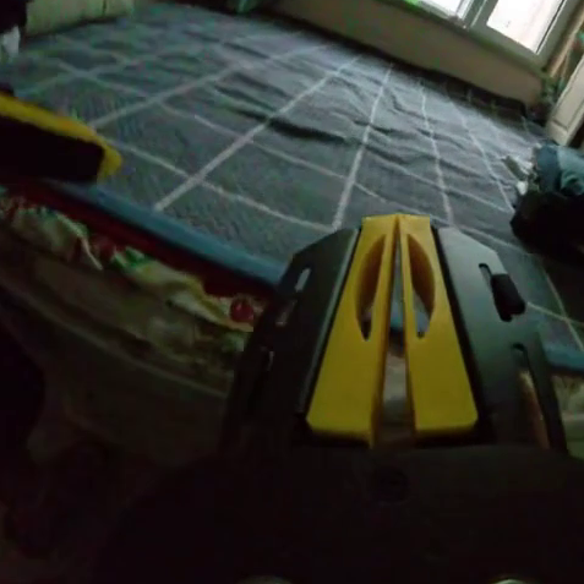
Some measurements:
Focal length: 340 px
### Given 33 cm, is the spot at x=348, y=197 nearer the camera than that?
no

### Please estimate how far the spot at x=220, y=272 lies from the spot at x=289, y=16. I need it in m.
about 2.436 m

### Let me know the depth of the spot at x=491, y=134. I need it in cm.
about 134.0 cm

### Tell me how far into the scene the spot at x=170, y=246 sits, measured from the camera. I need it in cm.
about 37.7 cm

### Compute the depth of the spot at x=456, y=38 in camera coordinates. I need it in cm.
about 177.9 cm

